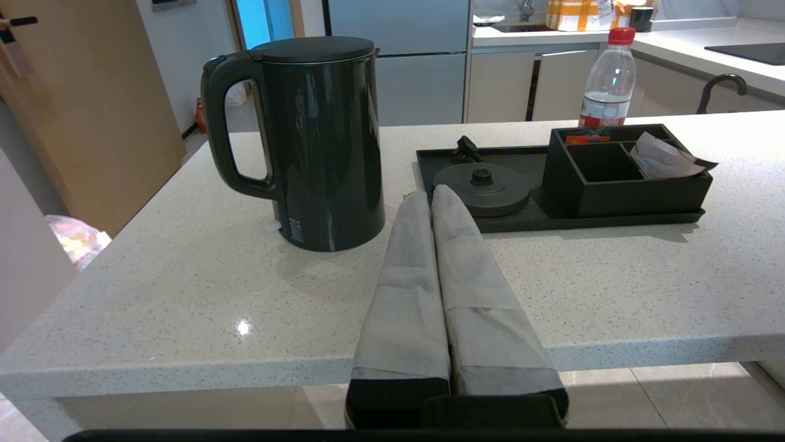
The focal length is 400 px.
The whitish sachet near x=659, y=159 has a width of 0.04 meters.
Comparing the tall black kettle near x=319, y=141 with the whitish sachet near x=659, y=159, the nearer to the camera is the tall black kettle.
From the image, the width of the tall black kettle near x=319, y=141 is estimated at 0.18 meters.
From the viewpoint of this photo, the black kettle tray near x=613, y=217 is 0.52 meters away.
